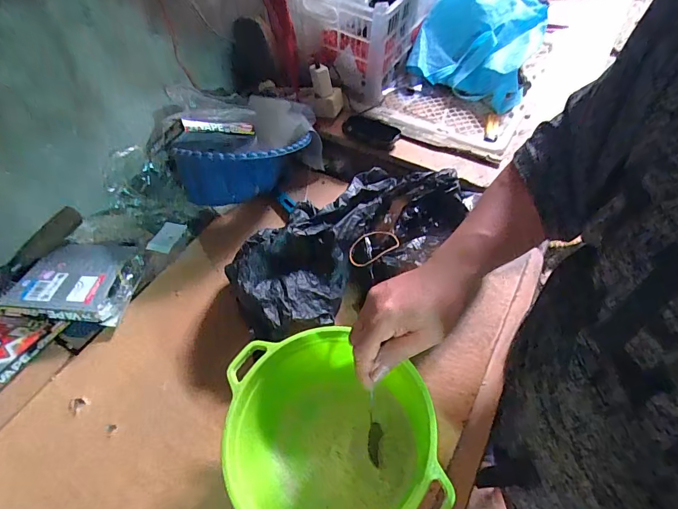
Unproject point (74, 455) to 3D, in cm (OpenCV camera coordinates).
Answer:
(-32.1, 24.3, 49.9)

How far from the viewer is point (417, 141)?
2.435ft

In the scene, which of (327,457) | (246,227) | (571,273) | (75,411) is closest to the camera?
(571,273)

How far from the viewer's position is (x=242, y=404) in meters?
0.430

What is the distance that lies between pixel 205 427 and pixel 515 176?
1.525 feet

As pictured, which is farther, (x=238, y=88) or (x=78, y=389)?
(x=238, y=88)

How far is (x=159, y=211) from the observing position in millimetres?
752

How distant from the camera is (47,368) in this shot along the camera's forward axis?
1.870ft

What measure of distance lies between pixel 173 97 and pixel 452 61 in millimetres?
553

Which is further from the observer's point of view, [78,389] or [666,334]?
[78,389]

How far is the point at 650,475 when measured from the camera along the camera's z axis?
242mm

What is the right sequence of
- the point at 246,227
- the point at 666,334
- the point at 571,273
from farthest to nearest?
1. the point at 246,227
2. the point at 571,273
3. the point at 666,334

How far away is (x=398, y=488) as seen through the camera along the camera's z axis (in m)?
0.420

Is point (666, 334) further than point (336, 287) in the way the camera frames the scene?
No

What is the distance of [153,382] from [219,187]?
312 millimetres

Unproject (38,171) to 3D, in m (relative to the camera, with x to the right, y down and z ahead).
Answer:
(-0.453, -0.127, 0.609)

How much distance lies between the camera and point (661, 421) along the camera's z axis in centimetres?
23.2

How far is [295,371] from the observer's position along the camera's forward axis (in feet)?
1.681

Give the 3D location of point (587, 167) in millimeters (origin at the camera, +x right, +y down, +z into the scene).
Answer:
(213, -75, 330)

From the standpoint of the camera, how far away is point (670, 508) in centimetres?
23.4

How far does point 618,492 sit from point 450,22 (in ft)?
2.731

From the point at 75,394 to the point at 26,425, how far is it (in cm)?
6.1

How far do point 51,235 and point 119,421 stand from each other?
34.0 cm
